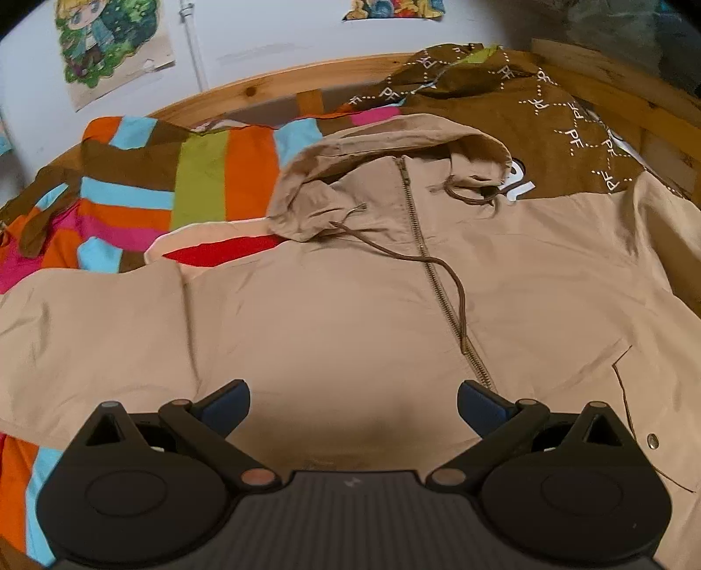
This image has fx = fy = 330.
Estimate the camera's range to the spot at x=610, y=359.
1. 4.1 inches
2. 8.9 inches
2
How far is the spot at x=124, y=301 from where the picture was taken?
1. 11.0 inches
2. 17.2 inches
1
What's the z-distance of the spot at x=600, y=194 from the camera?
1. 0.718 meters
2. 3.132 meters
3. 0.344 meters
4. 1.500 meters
3
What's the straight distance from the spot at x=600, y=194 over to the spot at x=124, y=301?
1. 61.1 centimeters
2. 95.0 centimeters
1
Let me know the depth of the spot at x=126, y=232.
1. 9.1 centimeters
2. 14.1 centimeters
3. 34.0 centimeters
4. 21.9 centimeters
3
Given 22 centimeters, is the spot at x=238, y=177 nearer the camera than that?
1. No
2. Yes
1
